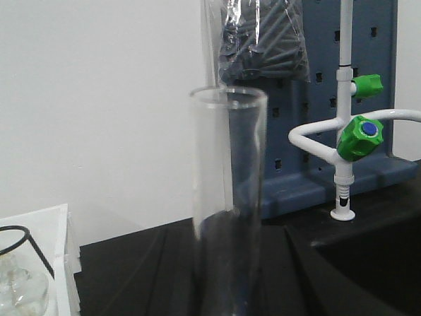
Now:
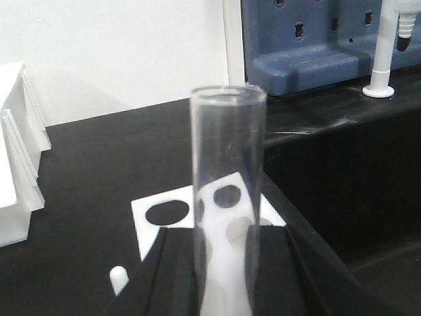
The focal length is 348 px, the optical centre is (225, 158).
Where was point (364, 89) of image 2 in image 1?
[331, 212]
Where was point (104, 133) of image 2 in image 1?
[124, 254]
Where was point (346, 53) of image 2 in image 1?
[315, 182]
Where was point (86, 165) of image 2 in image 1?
[111, 286]
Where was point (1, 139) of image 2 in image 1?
[64, 280]
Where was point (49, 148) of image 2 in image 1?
[80, 270]
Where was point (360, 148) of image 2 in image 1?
[331, 264]
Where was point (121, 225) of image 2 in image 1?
out of view
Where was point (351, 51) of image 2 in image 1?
[319, 179]
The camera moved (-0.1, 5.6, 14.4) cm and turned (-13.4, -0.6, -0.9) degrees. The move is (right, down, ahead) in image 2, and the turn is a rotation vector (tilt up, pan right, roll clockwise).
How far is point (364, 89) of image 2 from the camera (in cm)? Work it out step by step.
Match in image 1: (331, 212)
Lens distortion: small
Without the rotation = (331, 212) rotated by (13.4, 0.6, 0.9) degrees = (334, 132)
Parallax in y = 132 - 89 = 43 px
Pixels from centre = 132 - 158 = -26 px
Depth = (focal length * move down - pixels from centre * move ahead) / parallax = (348 * 5.6 - (-26) * 14.4) / 43 = (1948.8 - (-374.4)) / 43 = 2323.2 / 43 = 54.0 cm
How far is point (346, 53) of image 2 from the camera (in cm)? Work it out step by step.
Match in image 1: (315, 182)
Lens distortion: small
Without the rotation = (315, 182) rotated by (13.4, 0.6, 0.9) degrees = (320, 101)
Parallax in y = 101 - 53 = 48 px
Pixels from centre = 101 - 158 = -57 px
Depth = (focal length * move down - pixels from centre * move ahead) / parallax = (348 * 5.6 - (-57) * 14.4) / 48 = (1948.8 - (-820.8)) / 48 = 2769.6 / 48 = 57.7 cm
